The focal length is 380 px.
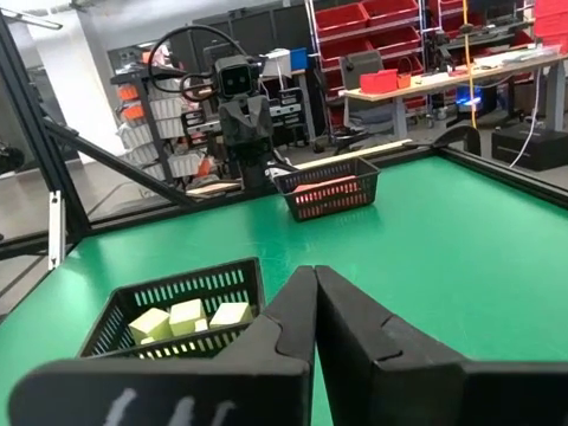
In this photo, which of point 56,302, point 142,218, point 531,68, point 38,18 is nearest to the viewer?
point 56,302

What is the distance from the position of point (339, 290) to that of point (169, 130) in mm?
2877

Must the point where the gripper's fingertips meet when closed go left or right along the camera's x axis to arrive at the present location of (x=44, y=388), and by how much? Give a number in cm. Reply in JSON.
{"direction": "left", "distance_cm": 3.1}

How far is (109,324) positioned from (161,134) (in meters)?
2.632

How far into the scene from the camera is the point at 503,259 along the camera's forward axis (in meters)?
0.397

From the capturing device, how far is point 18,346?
425 millimetres

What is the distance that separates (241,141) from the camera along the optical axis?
52.6 cm

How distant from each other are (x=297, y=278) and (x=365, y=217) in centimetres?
48.3

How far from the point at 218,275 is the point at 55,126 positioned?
0.476 m

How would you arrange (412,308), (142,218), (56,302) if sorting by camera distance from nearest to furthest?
(412,308)
(56,302)
(142,218)

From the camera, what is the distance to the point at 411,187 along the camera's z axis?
0.632 meters

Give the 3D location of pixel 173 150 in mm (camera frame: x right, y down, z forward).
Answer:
(-822, -462, 2843)

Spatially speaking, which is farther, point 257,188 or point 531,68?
point 531,68

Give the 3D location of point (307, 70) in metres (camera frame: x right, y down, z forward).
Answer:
(0.263, -1.642, 4.443)

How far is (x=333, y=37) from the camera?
4206mm

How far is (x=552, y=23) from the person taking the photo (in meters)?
2.470

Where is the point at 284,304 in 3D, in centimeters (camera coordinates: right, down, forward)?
(0.0, 1.9, 7.9)

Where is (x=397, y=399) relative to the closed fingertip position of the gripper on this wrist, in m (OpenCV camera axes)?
(0.006, 0.005, -0.059)

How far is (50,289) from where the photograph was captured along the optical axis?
1.803 feet

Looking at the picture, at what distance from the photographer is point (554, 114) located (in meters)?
2.893

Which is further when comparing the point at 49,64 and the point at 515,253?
the point at 49,64

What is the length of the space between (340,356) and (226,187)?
2.412 feet

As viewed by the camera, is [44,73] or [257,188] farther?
[44,73]

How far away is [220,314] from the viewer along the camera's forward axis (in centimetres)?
34.4

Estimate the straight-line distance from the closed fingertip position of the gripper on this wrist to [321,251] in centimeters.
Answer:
38.9

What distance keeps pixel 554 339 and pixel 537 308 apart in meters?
0.037

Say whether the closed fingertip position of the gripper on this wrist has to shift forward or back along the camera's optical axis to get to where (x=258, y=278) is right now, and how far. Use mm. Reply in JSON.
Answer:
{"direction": "forward", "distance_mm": 236}
